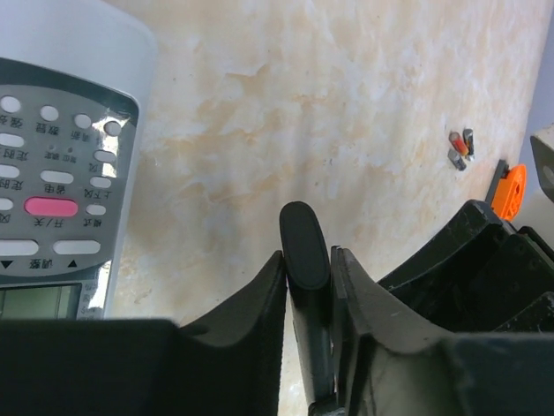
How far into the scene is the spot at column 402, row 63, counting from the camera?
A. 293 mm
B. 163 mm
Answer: A.
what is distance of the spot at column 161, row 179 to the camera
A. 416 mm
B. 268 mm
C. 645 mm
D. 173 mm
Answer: D.
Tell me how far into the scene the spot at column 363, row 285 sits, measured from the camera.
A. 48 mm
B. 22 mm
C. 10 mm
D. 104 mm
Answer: D.
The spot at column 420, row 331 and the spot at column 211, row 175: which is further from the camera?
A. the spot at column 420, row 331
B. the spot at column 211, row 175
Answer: B.
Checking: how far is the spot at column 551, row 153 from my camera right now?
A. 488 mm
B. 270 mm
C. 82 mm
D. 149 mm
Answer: D.
